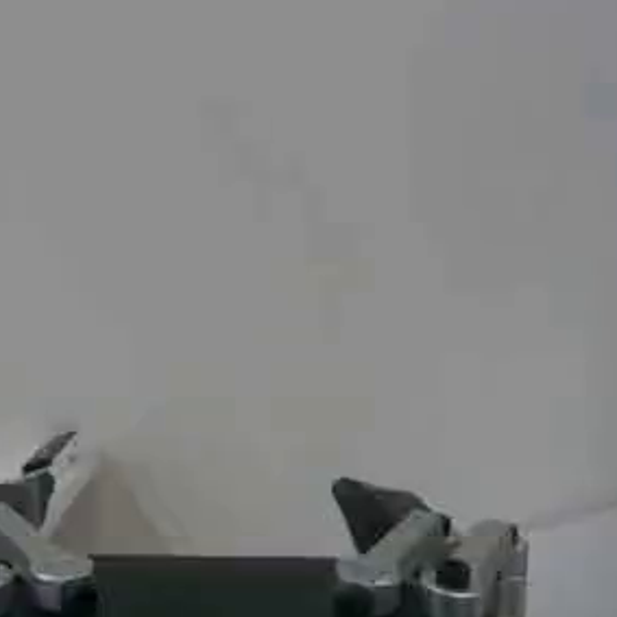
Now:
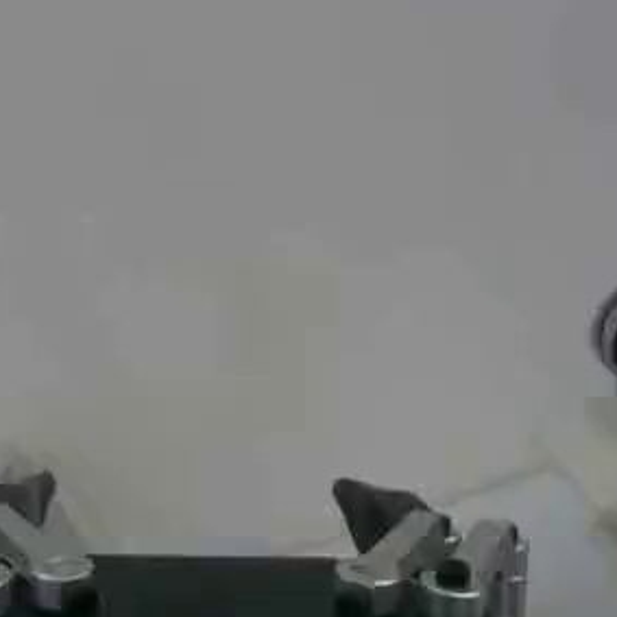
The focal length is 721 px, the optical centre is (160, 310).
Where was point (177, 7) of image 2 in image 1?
[273, 33]
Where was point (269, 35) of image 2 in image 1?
[363, 60]
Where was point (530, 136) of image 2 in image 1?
out of view
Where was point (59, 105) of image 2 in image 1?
[156, 127]
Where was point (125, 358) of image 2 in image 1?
[213, 371]
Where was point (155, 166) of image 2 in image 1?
[248, 186]
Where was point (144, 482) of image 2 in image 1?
[228, 493]
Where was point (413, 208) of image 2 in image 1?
[506, 230]
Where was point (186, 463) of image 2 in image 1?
[270, 475]
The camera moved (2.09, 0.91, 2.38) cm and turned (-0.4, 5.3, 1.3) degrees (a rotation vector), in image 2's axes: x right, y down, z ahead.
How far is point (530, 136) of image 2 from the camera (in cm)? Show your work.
Same point in image 1: out of view, so can't triangulate
Estimated depth ≈ 59.5 cm
